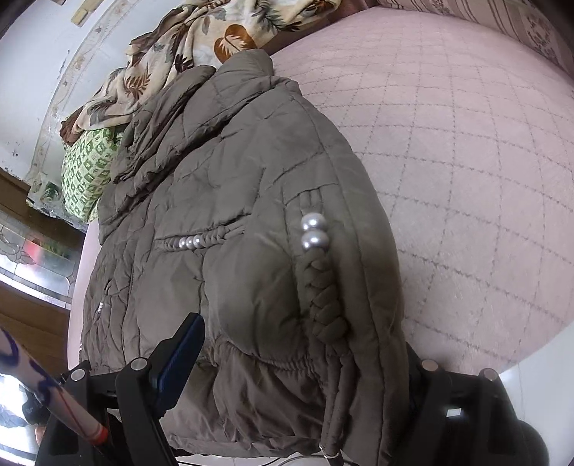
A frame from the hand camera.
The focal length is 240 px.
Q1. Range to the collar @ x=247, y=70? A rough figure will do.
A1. 284 mm

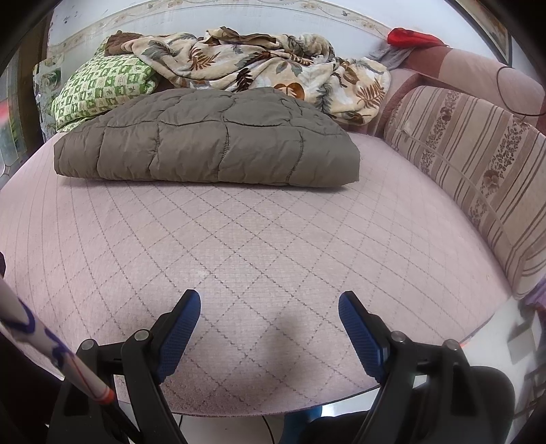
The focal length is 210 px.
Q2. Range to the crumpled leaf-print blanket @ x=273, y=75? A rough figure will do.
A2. 535 mm

